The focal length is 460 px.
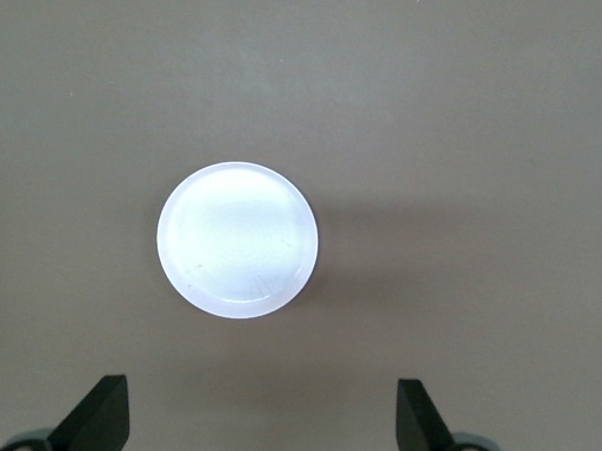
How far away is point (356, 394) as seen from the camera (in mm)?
575

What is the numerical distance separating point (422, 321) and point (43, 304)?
464 mm

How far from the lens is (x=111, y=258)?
546 mm

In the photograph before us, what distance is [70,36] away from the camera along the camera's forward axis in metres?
0.50

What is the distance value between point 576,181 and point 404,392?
0.49m

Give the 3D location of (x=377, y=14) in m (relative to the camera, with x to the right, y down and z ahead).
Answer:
(0.082, -0.227, 0.491)

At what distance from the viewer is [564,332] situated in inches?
21.90

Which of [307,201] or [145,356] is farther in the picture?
[145,356]

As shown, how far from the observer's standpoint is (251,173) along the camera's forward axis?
51.5 centimetres

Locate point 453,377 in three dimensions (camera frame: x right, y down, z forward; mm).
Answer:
(189, 188, 569)

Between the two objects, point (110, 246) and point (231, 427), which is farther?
point (231, 427)

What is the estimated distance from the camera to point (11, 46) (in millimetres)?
500

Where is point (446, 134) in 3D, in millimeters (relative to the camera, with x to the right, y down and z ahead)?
(163, -103, 515)

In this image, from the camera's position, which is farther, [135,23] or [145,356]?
[145,356]

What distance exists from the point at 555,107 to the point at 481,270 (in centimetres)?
20.1

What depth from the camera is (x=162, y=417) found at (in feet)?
1.92

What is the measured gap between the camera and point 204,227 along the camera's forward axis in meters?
0.53

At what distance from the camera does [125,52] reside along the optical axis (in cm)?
50.0

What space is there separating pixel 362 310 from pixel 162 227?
0.25 metres

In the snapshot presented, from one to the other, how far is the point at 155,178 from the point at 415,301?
0.34 meters

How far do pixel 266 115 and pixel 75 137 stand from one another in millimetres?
220
